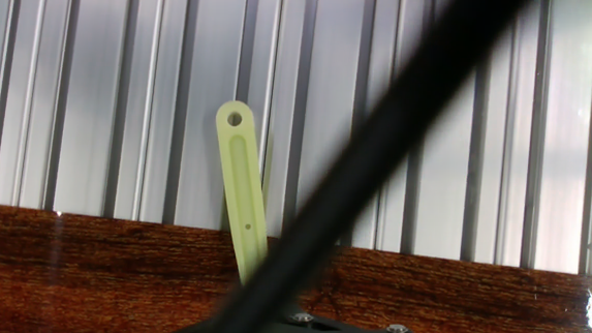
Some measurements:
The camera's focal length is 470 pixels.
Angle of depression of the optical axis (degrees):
82°
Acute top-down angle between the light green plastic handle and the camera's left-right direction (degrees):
83°
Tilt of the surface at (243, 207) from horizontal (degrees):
14°
